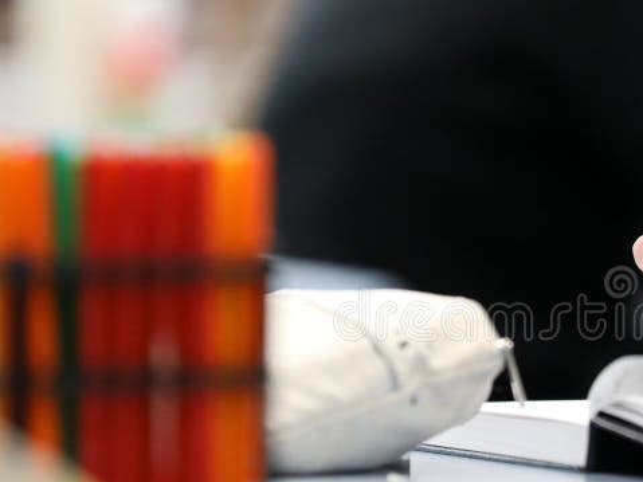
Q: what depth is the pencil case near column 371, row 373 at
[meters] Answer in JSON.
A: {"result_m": 1.050}
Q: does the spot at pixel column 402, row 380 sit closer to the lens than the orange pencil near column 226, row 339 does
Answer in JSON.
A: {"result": false}
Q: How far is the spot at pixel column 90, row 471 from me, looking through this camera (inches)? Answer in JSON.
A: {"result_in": 31.9}
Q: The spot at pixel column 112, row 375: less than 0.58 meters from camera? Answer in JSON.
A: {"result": false}
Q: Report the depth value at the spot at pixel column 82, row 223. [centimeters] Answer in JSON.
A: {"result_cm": 82.0}
